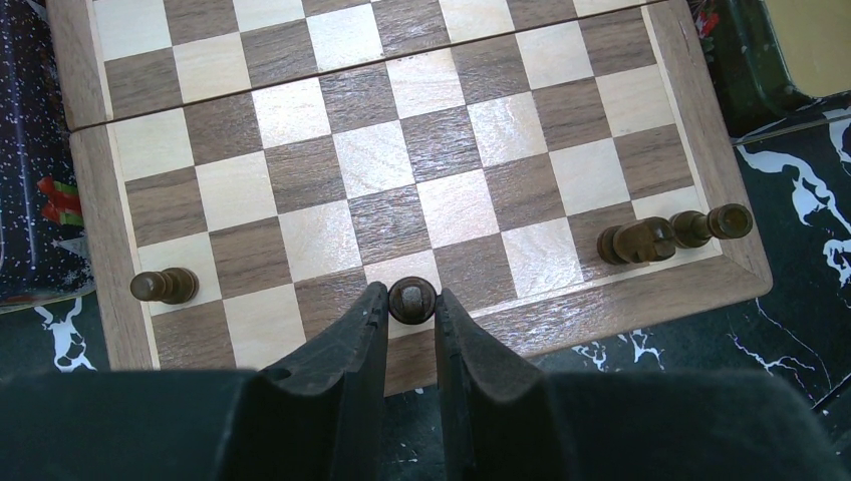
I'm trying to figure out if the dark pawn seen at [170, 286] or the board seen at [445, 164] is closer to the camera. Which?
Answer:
Going with the dark pawn.
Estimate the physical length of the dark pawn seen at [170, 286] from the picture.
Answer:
It's about 2.6 cm long.
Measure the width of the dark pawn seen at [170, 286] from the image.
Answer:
I'd estimate 1.3 cm.
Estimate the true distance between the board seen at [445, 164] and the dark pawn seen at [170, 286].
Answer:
That's roughly 12.1 cm.
